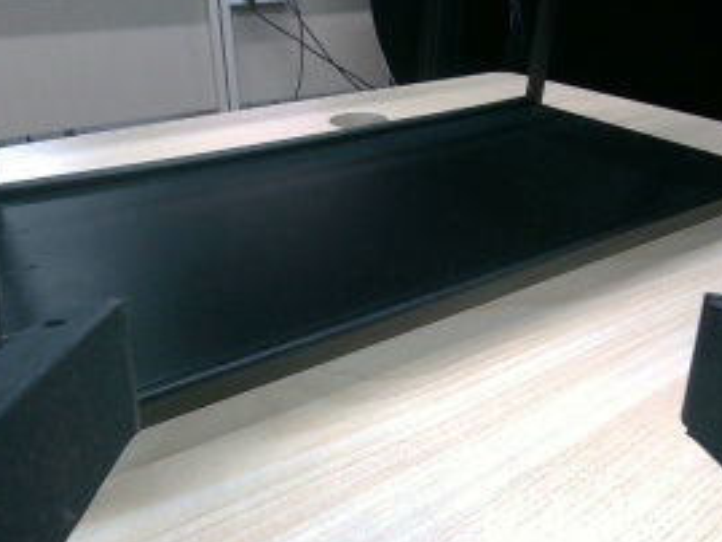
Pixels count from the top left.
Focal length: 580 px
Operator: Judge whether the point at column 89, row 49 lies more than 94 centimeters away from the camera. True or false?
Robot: true
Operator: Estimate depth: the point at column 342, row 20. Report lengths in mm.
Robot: 1543 millimeters
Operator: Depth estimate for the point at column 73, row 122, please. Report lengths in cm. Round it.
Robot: 133 centimeters
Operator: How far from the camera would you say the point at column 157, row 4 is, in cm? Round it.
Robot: 129 centimeters
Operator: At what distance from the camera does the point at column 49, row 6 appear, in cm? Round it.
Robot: 122 centimeters
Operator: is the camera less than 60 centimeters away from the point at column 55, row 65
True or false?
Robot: false
